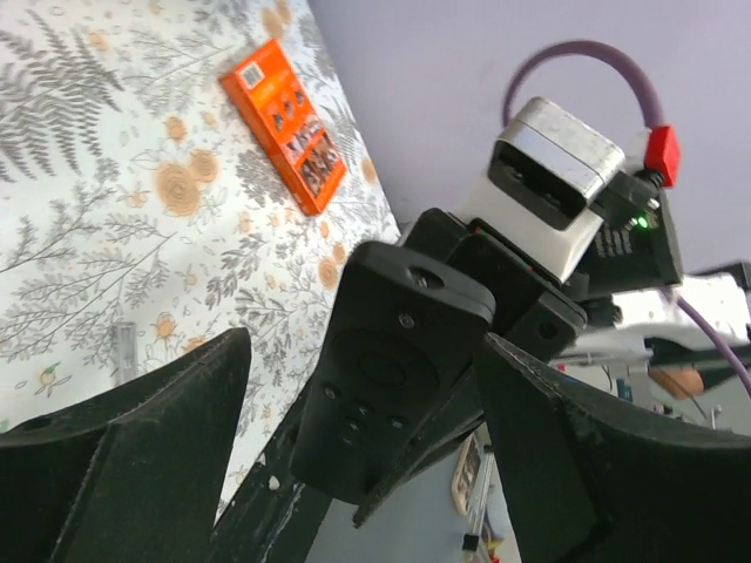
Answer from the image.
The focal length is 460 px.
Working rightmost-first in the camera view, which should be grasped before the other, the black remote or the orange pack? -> the black remote
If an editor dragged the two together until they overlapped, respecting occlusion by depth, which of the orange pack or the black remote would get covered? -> the orange pack
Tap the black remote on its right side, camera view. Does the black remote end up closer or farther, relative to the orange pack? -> closer
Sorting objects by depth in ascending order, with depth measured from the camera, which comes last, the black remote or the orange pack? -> the orange pack
